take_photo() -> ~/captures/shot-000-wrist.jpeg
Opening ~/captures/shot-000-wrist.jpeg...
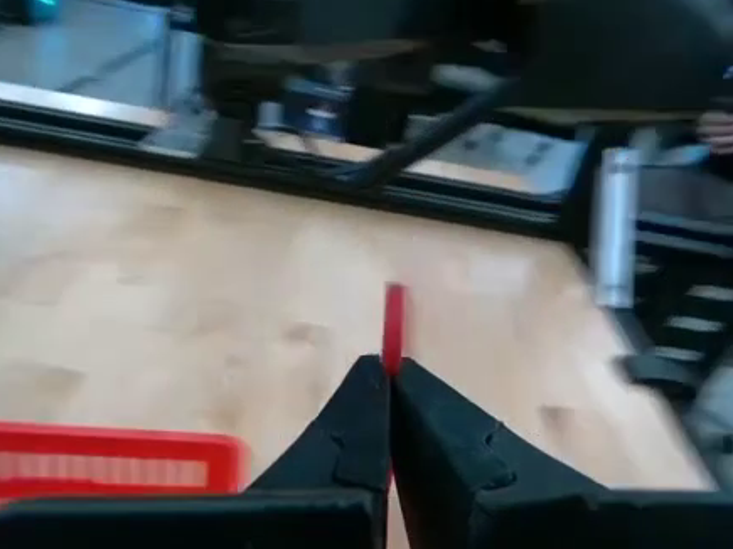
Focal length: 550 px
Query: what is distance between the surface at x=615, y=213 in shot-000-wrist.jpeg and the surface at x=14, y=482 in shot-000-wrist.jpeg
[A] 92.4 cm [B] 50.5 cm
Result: [B] 50.5 cm
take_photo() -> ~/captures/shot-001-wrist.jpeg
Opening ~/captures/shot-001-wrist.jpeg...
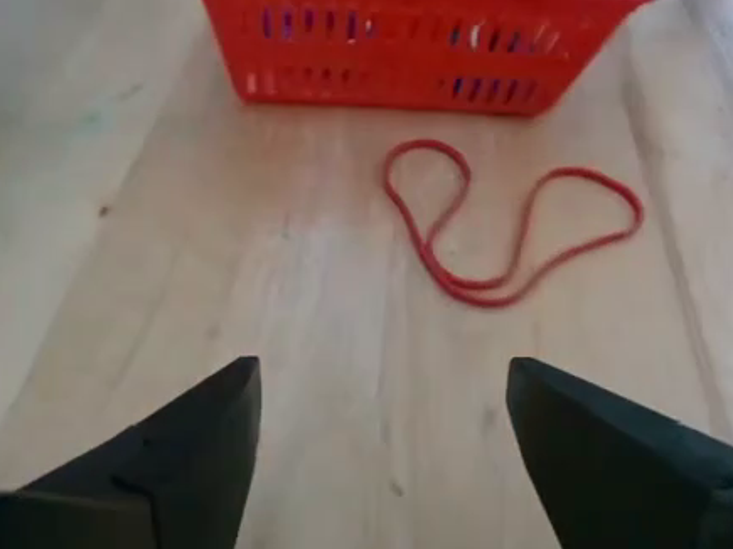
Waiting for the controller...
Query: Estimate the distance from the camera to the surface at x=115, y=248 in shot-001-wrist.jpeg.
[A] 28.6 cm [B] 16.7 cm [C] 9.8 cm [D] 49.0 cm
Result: [B] 16.7 cm
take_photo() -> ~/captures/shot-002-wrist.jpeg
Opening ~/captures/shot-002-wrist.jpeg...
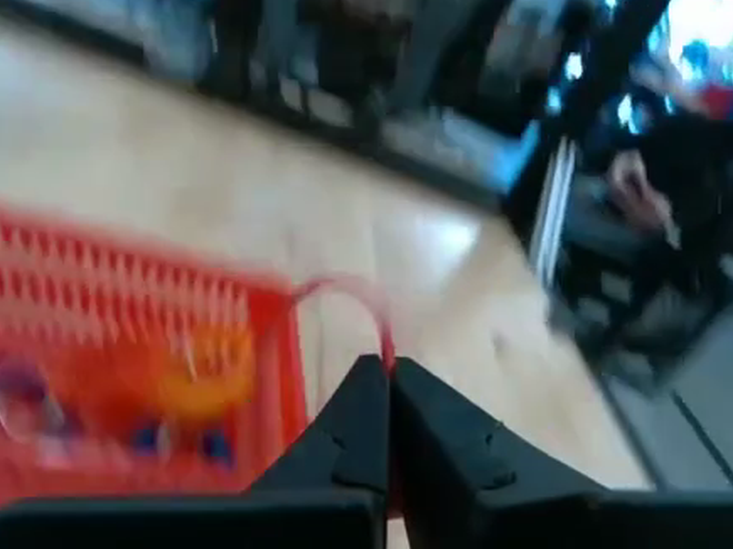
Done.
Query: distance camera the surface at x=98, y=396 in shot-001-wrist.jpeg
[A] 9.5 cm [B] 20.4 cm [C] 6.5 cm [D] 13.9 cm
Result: [D] 13.9 cm
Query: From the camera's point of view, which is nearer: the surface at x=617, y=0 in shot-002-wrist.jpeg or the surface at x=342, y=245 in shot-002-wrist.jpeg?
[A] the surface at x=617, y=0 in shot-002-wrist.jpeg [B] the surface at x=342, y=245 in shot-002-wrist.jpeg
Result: [B] the surface at x=342, y=245 in shot-002-wrist.jpeg
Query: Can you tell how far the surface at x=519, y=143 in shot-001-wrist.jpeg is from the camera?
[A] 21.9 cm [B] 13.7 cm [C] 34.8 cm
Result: [A] 21.9 cm
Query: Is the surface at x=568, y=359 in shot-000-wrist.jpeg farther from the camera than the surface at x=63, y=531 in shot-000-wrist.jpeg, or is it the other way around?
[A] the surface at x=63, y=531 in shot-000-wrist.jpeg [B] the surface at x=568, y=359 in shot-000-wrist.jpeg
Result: [B] the surface at x=568, y=359 in shot-000-wrist.jpeg
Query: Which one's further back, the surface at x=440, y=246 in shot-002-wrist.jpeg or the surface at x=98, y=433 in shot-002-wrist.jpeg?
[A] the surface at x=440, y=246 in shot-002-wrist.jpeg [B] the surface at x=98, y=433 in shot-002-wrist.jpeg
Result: [A] the surface at x=440, y=246 in shot-002-wrist.jpeg
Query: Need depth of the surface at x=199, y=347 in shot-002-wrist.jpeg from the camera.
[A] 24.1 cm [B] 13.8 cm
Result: [A] 24.1 cm
